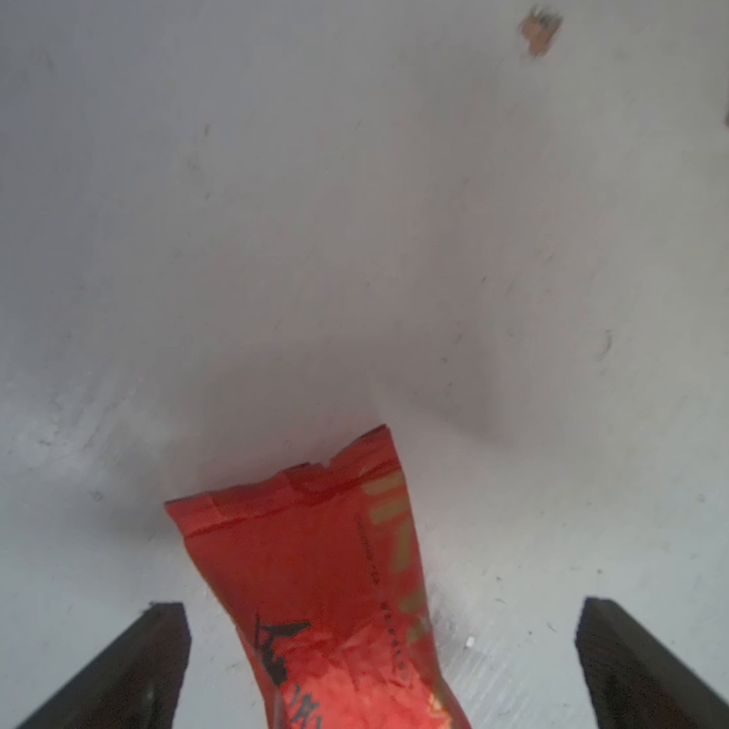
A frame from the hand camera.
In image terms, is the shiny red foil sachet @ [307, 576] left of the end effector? Yes
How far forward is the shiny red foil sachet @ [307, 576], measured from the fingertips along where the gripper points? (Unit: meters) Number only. 0.012
